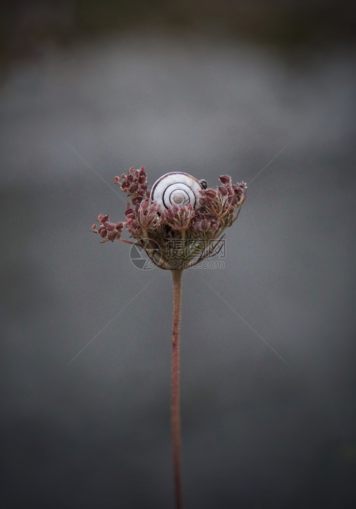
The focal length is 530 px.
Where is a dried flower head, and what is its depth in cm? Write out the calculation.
Pixel: (174, 217)
Endpoints: (93, 225), (238, 213)
Size in pixels = √((238 - 93)² + (225 - 213)²) = 145 px
True size ≈ 3.9 cm
Depth = focal length × true size / size in pixels = 530 × 3.9 / 145 = 14.3 cm
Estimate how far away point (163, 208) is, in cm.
14.1
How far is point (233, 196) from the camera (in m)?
0.144
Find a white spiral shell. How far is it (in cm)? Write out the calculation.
Pixel: (176, 190)
Endpoints: (150, 193), (202, 187)
Size in pixels = √((202 - 150)² + (193 - 187)²) = 52 px
True size ≈ 1.4 cm
Depth = focal length × true size / size in pixels = 530 × 1.4 / 52 = 14.3 cm
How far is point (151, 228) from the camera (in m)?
0.138
